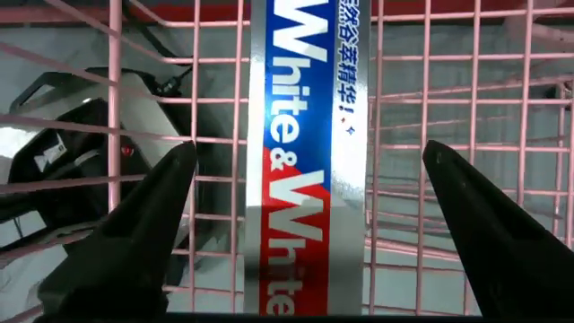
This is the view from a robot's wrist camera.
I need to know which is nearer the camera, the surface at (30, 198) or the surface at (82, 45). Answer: the surface at (30, 198)
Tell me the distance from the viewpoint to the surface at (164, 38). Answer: 85.3 centimetres
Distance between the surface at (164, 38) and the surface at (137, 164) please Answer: 44.2 centimetres
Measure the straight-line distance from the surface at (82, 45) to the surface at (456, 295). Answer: 126.1 centimetres
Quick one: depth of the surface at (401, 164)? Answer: 72.2 centimetres
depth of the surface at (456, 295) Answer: 70.0 centimetres
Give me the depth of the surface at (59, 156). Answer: 69.7 centimetres
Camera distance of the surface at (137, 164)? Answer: 61.8 centimetres
